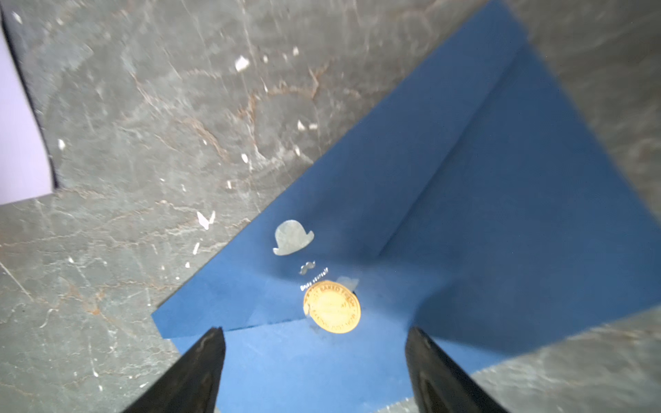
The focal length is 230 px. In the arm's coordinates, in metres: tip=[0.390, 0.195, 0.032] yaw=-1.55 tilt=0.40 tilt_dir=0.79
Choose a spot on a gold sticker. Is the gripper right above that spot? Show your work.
Gold sticker: pixel (331, 307)
Going straight down, the gripper lands at: (330, 312)
Error right in the picture ~ 0.000 m
Error up in the picture ~ 0.003 m
Picture right, in the arm's axes = (cos(yaw), sin(yaw)) = (cos(-1.55), sin(-1.55)) = (0.021, -1.000)
Picture up, in the arm's axes = (-sin(yaw), cos(yaw)) = (1.000, 0.021)
Move = error right * picture right + error up * picture up = 0.000 * (0.021, -1.000) + 0.003 * (1.000, 0.021) = (0.003, 0.000) m
New position = tip + move = (0.390, 0.195) + (0.003, 0.000) = (0.393, 0.195) m
Length of the move = sqrt(0.003**2 + 0.000**2) = 0.003 m
Lined up (within 0.02 m)? 0.003 < 0.02, so yes
